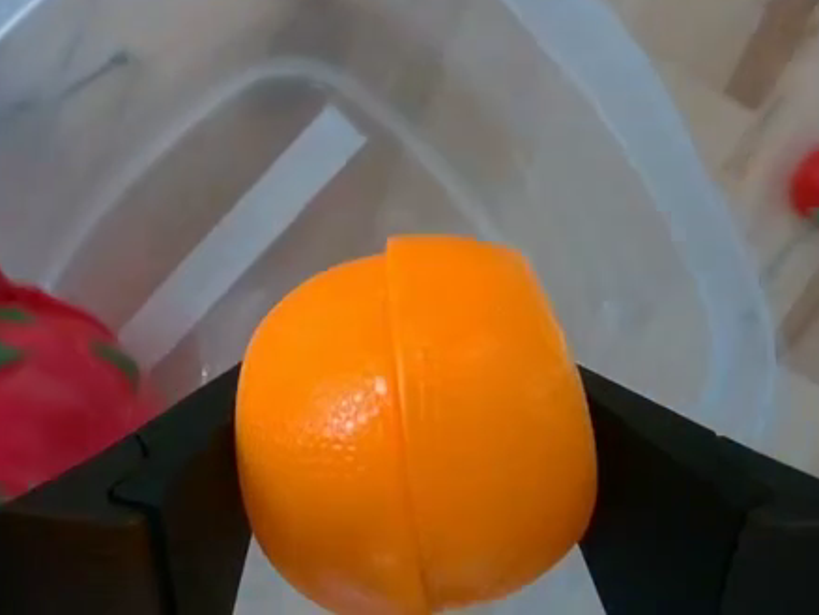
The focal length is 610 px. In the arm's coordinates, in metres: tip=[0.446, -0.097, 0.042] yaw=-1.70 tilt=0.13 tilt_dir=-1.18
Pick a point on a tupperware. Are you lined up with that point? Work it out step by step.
Tupperware: at (657, 185)
Spot straight below the gripper: (417, 389)
Error right in the picture ≈ 0.073 m
Error up in the picture ≈ 0.029 m
Picture right, in the arm's axes = (cos(yaw), sin(yaw)) = (cos(-1.70), sin(-1.70)) = (-0.129, -0.992)
Picture up, in the arm's axes = (-sin(yaw), cos(yaw)) = (0.992, -0.129)
Move = error right * picture right + error up * picture up = 0.073 * (-0.129, -0.992) + 0.029 * (0.992, -0.129) = (0.019, -0.076) m
New position = tip + move = (0.446, -0.097) + (0.019, -0.076) = (0.465, -0.173) m
Length of the move = sqrt(0.019^2 + (-0.076)^2) = 0.078 m
Lined up (within 0.02 m)? 0.078 >= 0.02, so no
